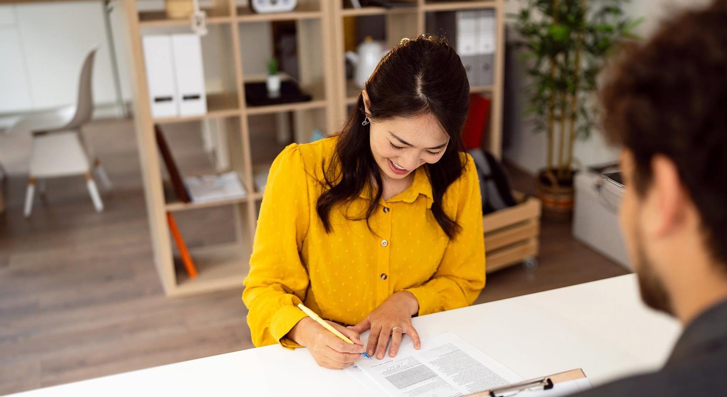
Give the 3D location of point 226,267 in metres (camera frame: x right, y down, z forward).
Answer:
(-0.67, 0.33, 3.30)

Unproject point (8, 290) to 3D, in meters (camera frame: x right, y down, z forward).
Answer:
(-1.69, 0.44, 3.23)

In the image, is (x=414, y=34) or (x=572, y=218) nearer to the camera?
(x=414, y=34)

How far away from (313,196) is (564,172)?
106 inches

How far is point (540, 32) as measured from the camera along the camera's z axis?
3510mm

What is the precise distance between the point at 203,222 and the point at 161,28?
306 cm

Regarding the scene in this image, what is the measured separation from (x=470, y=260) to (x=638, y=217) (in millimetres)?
1023

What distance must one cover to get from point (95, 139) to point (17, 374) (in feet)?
11.9

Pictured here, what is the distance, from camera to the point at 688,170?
0.52 metres

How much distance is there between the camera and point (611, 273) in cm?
317

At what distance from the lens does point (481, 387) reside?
1.16 m

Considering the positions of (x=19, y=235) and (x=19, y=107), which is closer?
(x=19, y=235)

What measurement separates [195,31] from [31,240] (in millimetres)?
1758

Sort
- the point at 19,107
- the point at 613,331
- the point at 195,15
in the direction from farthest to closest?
the point at 19,107 → the point at 195,15 → the point at 613,331

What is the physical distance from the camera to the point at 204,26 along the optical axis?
2818 mm

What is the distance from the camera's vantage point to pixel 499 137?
3.40m

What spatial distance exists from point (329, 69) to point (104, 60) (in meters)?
4.13

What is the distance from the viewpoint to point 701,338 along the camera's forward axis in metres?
0.53

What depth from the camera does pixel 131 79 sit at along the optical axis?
3.03 m

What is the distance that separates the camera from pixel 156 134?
3.01 meters

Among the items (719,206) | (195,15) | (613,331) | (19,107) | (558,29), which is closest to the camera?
(719,206)

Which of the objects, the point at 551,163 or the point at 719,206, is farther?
the point at 551,163

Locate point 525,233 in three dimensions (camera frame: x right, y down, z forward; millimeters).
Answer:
(761, 163, 3205)
